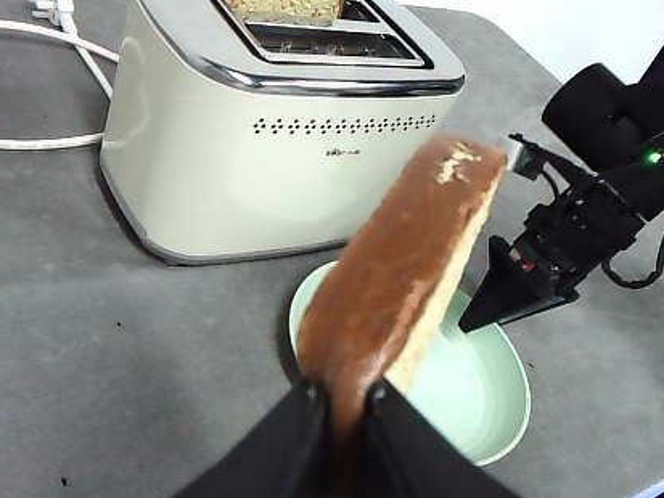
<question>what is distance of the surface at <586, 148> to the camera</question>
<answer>Somewhere near 51.2 centimetres.</answer>
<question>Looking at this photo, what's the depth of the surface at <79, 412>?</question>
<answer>The depth is 44.5 centimetres.</answer>
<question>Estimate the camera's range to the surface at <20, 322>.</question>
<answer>Somewhere near 47.6 centimetres.</answer>
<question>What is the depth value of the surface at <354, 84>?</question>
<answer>About 49.1 centimetres from the camera.</answer>
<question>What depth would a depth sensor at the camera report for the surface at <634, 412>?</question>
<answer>Depth: 63.0 centimetres.</answer>
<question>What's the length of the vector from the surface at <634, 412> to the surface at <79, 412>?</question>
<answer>I get 45.5 centimetres.</answer>
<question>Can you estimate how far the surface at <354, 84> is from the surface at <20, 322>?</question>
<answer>Looks like 26.9 centimetres.</answer>
